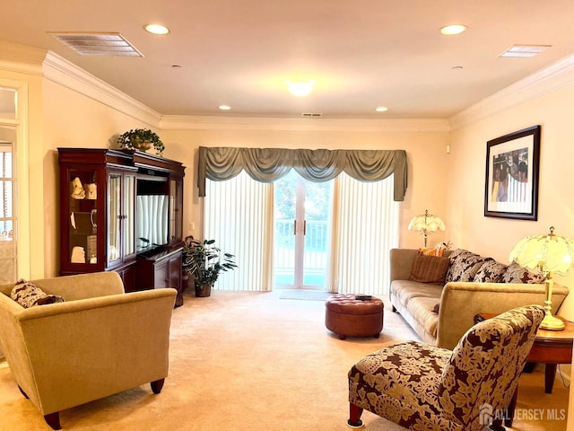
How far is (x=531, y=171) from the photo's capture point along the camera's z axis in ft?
13.0

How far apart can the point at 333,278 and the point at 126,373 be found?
159 inches

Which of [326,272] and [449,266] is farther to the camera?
[326,272]

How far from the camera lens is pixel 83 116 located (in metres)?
4.27

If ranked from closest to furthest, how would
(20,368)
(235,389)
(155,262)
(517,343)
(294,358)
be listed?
(517,343), (20,368), (235,389), (294,358), (155,262)

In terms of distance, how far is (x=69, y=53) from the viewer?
351 centimetres

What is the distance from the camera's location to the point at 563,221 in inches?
137

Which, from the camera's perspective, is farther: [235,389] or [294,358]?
[294,358]

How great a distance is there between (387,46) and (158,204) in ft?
11.6

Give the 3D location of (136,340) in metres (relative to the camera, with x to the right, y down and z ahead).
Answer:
(-1.02, 0.85, 2.86)

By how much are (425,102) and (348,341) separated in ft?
9.65

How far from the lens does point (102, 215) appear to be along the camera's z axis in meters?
3.91

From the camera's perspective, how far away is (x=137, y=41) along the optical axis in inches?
125

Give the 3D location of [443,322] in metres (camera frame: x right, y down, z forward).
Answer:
(1.25, 0.85, 3.36)

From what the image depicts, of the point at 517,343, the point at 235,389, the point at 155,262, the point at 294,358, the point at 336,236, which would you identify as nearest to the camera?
the point at 517,343

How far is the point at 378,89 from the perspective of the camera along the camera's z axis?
14.7 feet

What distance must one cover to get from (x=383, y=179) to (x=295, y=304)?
88.2 inches

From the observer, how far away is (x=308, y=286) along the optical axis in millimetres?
6590

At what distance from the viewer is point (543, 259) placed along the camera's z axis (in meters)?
2.78

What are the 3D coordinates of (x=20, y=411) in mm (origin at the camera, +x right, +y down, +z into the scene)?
(-1785, 1311, 2818)

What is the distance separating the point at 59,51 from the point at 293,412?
11.1 feet

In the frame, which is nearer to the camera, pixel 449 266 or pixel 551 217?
pixel 551 217

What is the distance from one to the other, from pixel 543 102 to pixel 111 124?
449 cm
